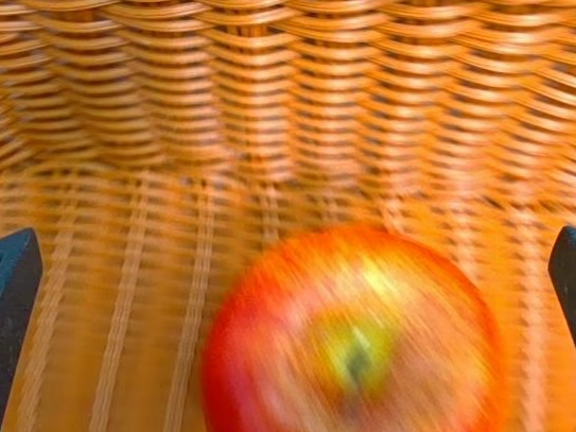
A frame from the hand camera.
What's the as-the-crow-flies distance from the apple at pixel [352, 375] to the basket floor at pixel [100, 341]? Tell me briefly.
Approximately 0.101 metres.

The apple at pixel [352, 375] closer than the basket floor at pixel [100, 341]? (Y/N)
Y

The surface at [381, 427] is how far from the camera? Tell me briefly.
0.161 metres.

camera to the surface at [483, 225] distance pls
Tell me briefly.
Maybe 0.248 metres.

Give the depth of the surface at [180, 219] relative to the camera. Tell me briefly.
I'd estimate 0.243 metres.

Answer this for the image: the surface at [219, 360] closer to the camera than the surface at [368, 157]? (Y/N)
Y

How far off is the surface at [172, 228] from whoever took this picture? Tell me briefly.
0.242 metres.

